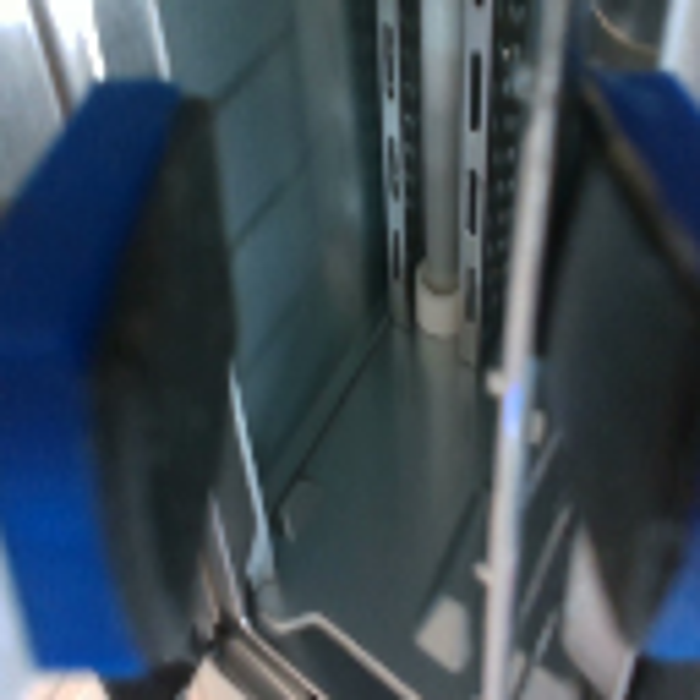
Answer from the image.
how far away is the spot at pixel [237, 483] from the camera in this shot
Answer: It's 14.8 cm away.
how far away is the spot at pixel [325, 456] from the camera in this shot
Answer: It's 18.7 cm away.
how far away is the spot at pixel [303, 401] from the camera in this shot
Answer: It's 18.7 cm away.
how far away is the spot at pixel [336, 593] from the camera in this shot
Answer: It's 16.7 cm away.
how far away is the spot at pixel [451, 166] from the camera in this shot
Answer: It's 18.0 cm away.
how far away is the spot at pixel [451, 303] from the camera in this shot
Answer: It's 19.8 cm away.
